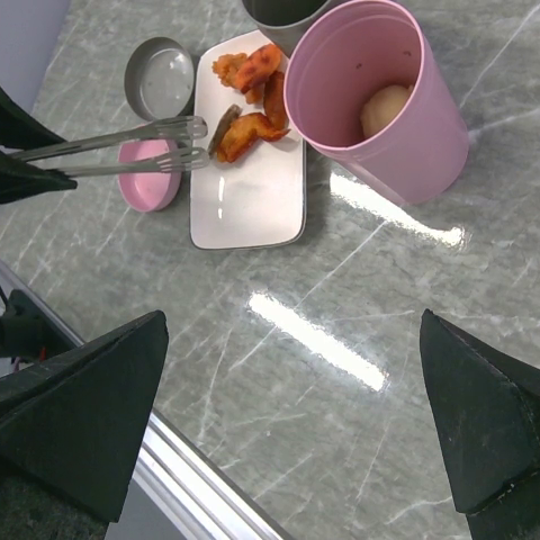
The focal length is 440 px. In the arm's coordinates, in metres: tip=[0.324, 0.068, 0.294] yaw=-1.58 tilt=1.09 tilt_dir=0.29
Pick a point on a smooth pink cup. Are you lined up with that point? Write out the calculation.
Smooth pink cup: pixel (367, 45)
Spot straight below the gripper: (458, 326)
Offset right in the picture ~ -0.038 m
Offset up in the picture ~ 0.219 m
Picture right, in the arm's axes = (cos(yaw), sin(yaw)) = (cos(-1.58), sin(-1.58)) = (-0.009, -1.000)
Picture up, in the arm's axes = (-sin(yaw), cos(yaw)) = (1.000, -0.009)
Move = offset right * picture right + offset up * picture up = -0.038 * (-0.009, -1.000) + 0.219 * (1.000, -0.009) = (0.219, 0.036) m
Goal = tip + move = (0.324, 0.068) + (0.219, 0.036) = (0.543, 0.104) m
Distance to move = sqrt(0.219**2 + 0.036**2) = 0.222 m
Lined up (within 0.02 m)? 0.222 >= 0.02, so no
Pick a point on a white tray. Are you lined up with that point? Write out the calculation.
White tray: pixel (246, 201)
Spot straight below the gripper: (458, 326)
Offset right in the picture ~ -0.226 m
Offset up in the picture ~ 0.141 m
Picture right, in the arm's axes = (cos(yaw), sin(yaw)) = (cos(-1.58), sin(-1.58)) = (-0.009, -1.000)
Picture up, in the arm's axes = (-sin(yaw), cos(yaw)) = (1.000, -0.009)
Move = offset right * picture right + offset up * picture up = -0.226 * (-0.009, -1.000) + 0.141 * (1.000, -0.009) = (0.143, 0.225) m
Goal = tip + move = (0.324, 0.068) + (0.143, 0.225) = (0.467, 0.293) m
Distance to move = sqrt(0.143**2 + 0.225**2) = 0.267 m
Lined up (within 0.02 m)? 0.267 >= 0.02, so no
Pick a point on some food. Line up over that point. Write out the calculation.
Food: pixel (379, 111)
Spot straight below the gripper: (458, 326)
Offset right in the picture ~ -0.053 m
Offset up in the picture ~ 0.195 m
Picture right, in the arm's axes = (cos(yaw), sin(yaw)) = (cos(-1.58), sin(-1.58)) = (-0.009, -1.000)
Picture up, in the arm's axes = (-sin(yaw), cos(yaw)) = (1.000, -0.009)
Move = offset right * picture right + offset up * picture up = -0.053 * (-0.009, -1.000) + 0.195 * (1.000, -0.009) = (0.195, 0.051) m
Goal = tip + move = (0.324, 0.068) + (0.195, 0.051) = (0.519, 0.119) m
Distance to move = sqrt(0.195**2 + 0.051**2) = 0.202 m
Lined up before moving (within 0.02 m)? 0.202 >= 0.02, so no
